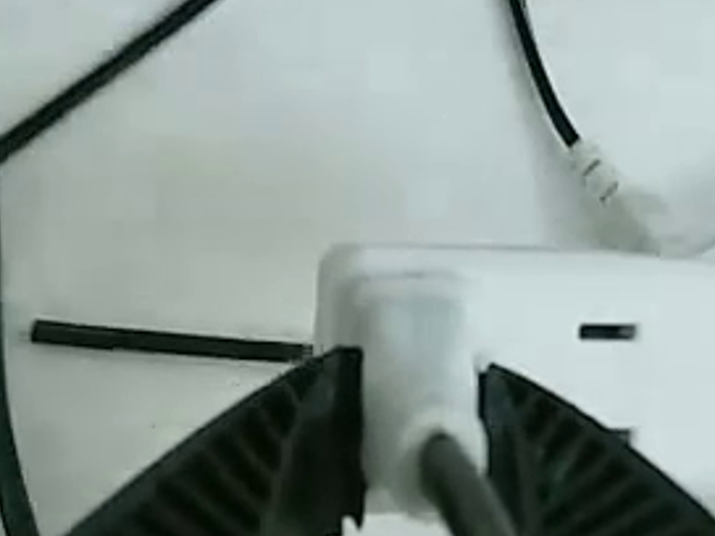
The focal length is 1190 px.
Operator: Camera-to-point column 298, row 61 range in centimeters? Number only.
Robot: 26.9
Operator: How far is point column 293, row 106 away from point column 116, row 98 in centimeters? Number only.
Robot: 3.8
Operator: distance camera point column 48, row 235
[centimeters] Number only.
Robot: 24.8
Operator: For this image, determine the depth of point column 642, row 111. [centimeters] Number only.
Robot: 27.8
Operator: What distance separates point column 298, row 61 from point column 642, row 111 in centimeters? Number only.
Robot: 8.2
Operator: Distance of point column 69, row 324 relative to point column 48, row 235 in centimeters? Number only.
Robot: 2.0
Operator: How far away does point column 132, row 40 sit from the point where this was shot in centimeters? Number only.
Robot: 26.6
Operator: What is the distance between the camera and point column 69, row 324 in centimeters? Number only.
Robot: 24.2
